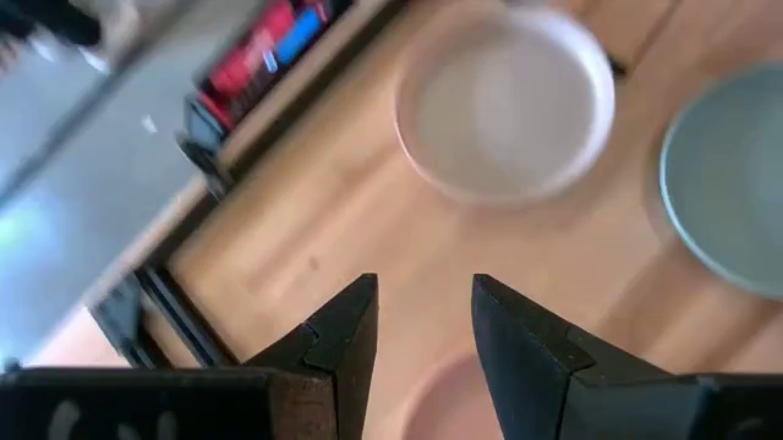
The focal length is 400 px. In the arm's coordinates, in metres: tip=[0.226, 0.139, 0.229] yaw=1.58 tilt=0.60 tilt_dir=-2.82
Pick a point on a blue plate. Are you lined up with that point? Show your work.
Blue plate: pixel (722, 157)
Spot straight below the gripper: (467, 305)
Offset right in the picture ≈ 0.209 m
Offset up in the picture ≈ 0.116 m
Picture right, in the arm's axes = (cos(yaw), sin(yaw)) = (cos(1.58), sin(1.58)) = (-0.009, 1.000)
Picture up, in the arm's axes = (-sin(yaw), cos(yaw)) = (-1.000, -0.009)
Move = offset right × picture right + offset up × picture up = 0.209 × (-0.009, 1.000) + 0.116 × (-1.000, -0.009) = (-0.118, 0.208) m
Goal = tip + move = (0.226, 0.139) + (-0.118, 0.208) = (0.108, 0.347) m
Length of the move = √((-0.118)² + 0.208²) = 0.239 m
Lined up (within 0.02 m)? 0.239 ≥ 0.02, so no
